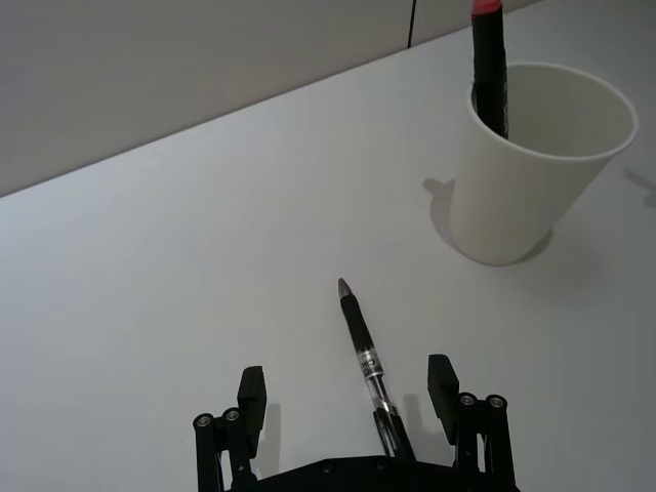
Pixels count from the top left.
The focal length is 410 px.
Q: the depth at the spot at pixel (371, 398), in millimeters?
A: around 232 mm
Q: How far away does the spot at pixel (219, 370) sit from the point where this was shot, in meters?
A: around 0.240 m
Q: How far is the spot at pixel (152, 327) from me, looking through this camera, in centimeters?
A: around 25.5 cm
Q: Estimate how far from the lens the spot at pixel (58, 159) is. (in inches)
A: around 13.4 in
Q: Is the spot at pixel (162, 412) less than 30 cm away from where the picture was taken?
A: yes
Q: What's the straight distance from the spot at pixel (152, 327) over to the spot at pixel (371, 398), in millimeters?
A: around 143 mm
